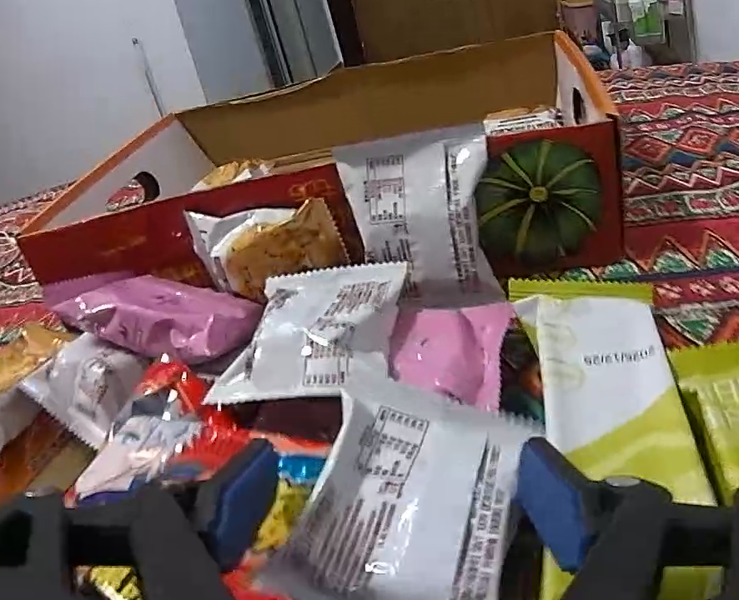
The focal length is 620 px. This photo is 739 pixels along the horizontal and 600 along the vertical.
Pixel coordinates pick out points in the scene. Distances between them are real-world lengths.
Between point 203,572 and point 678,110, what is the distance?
18.24 inches

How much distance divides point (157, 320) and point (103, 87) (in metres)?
3.010

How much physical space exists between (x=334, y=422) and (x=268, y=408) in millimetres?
23

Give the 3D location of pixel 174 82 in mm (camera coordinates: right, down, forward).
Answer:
(-930, -1029, 2713)

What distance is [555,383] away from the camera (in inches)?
7.29

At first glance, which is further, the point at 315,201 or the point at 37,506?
the point at 315,201

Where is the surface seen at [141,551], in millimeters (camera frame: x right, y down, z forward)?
(-30, 33, 73)

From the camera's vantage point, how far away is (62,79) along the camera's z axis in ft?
9.057

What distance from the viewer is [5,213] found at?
0.714 m

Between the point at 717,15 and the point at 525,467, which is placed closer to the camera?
the point at 525,467

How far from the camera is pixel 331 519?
134 mm

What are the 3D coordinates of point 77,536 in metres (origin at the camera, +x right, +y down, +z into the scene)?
(-0.044, 0.035, 0.081)

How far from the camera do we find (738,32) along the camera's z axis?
1.253 meters

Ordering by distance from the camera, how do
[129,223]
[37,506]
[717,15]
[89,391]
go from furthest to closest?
[717,15] → [129,223] → [89,391] → [37,506]

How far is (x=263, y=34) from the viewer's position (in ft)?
11.510

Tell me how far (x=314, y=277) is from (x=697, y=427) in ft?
0.531

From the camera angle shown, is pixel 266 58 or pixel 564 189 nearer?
pixel 564 189

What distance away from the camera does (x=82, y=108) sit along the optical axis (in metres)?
2.844

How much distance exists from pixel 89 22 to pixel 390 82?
109.69 inches

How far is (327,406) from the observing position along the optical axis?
0.639 feet

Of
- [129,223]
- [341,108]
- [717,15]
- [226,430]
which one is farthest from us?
[717,15]

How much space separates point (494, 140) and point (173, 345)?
6.06 inches

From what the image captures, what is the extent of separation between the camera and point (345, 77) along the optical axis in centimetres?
46.9
